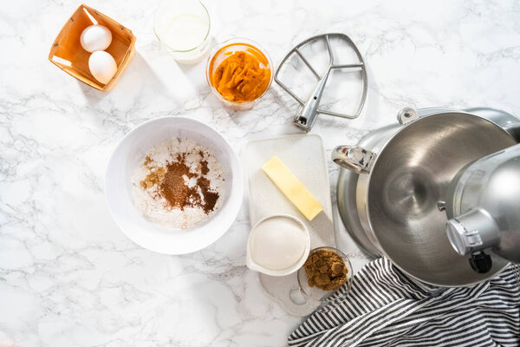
Depth estimate for the stick of butter, please.
a. 93.7 centimetres
b. 160.5 centimetres
c. 54.7 centimetres
d. 32.0 centimetres
=> a.
What depth would a depth sensor at the camera report for the white egg at pixel column 102, row 66?
a. 89.4 centimetres
b. 41.8 centimetres
=> a.
How far is the small glass bowl at pixel column 225, row 53 to the white egg at pixel column 102, row 66?
a. 9.6 centimetres
b. 19.8 centimetres
=> b.
From this vantage point, how far off is the white ceramic mixing bowl at pixel column 136, row 157?
a. 11.1 centimetres
b. 22.4 centimetres
c. 45.2 centimetres
d. 91.2 centimetres
=> d.
Would the small glass bowl at pixel column 225, row 53 be more than 40 centimetres from the camera in this shot?
a. Yes
b. No
=> a.
